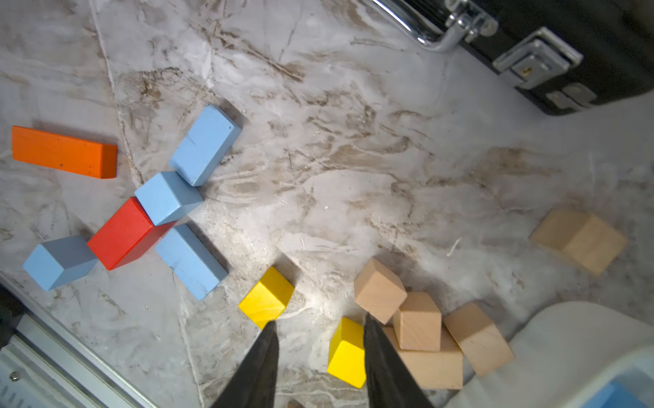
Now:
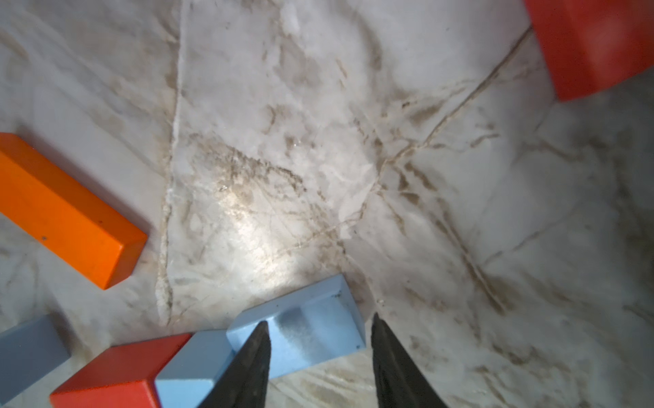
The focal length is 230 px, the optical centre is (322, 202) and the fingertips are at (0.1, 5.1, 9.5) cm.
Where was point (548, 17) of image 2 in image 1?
out of view
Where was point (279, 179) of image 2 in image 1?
[168, 74]
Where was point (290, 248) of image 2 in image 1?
[188, 108]
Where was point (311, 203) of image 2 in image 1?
[187, 77]
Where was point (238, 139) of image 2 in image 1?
[141, 65]
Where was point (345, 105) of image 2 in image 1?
[181, 19]
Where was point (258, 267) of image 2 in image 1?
[177, 129]
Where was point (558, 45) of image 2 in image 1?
out of view
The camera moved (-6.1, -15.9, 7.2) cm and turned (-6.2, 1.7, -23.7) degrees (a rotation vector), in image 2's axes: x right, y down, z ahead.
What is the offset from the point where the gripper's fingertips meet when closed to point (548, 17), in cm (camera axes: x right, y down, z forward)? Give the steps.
Match in image 1: out of view, so can't triangulate
Depth by eye ≈ 7.8 cm
Right of the camera ≈ 7.7 cm
Down from the camera ≈ -5.9 cm
Offset = (right, down, depth) - fingertips = (7.7, -5.9, 7.8) - (0.1, 5.1, 9.5) = (7.6, -11.0, -1.7) cm
Between the fingers? no
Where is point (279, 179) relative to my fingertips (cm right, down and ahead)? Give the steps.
Match in image 1: (168, 74)
Lens distortion: small
With the camera's turn undone = (168, 74) rotated by (6.2, -1.7, 23.7) degrees = (221, -23)
Disparity in y = -23 - 179 = -202 px
Pixels from centre = -23 - 202 = -225 px
Depth = (focal length · move down - pixels from centre · move ahead) / disparity = (230 · (-15.9) - (-225) · 7.2) / (-202) = (-3657 - (-1620)) / (-202) = -2037 / (-202) = 10.1 cm
Right of the camera = (x - centre x) · depth / focal length = (279 - 322) · 10.1 / 230 = -1.9 cm
Down from the camera = (y - centre y) · depth / focal length = (179 - 202) · 10.1 / 230 = -1.0 cm
Offset = (right, down, depth) - fingertips = (-1.9, -1.0, 10.1) - (0.1, 5.1, 9.5) = (-2.0, -6.1, 0.6) cm
Between the fingers? no
